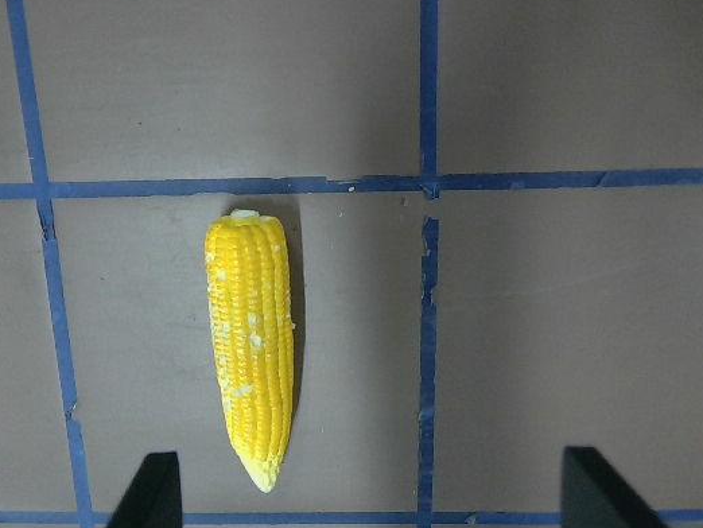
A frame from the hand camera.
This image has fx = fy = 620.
The span of the corn from edge to edge is 5 centimeters.
In this image, the depth of the corn is roughly 34 centimeters.
